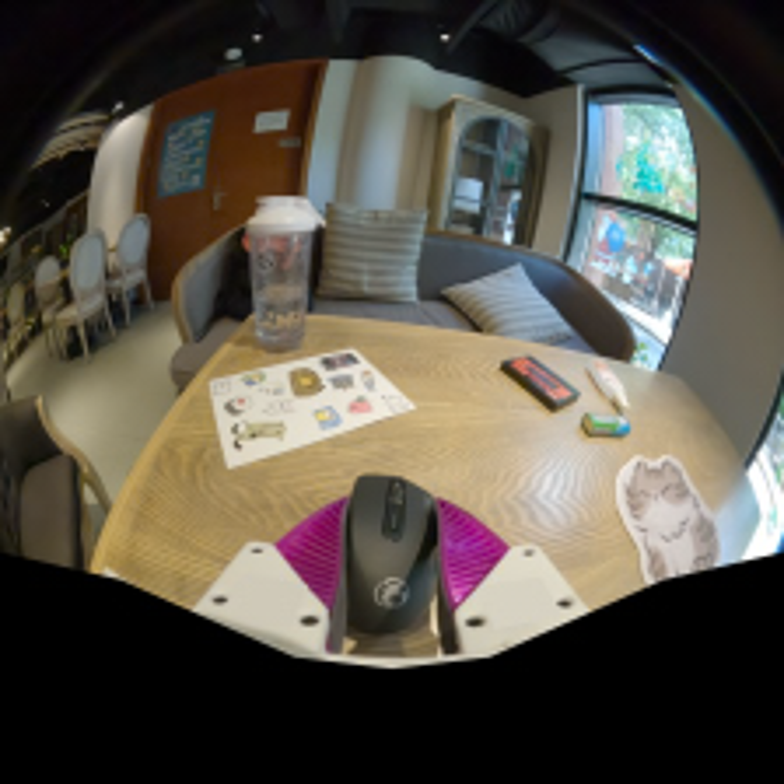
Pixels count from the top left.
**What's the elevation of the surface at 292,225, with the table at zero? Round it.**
Its height is 0.19 m.

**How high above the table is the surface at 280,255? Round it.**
It's 0.15 m up.

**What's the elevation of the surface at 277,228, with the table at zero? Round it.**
It's 0.19 m up.

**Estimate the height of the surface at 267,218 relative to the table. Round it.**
It's 0.20 m up.

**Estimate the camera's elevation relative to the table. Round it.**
It's 0.23 m up.

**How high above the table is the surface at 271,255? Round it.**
Its height is 0.15 m.

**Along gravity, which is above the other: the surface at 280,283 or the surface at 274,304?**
It's the surface at 280,283.

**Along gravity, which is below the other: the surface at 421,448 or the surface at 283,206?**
The surface at 421,448 is lower.

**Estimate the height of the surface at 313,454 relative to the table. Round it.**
It's 0.00 m up.

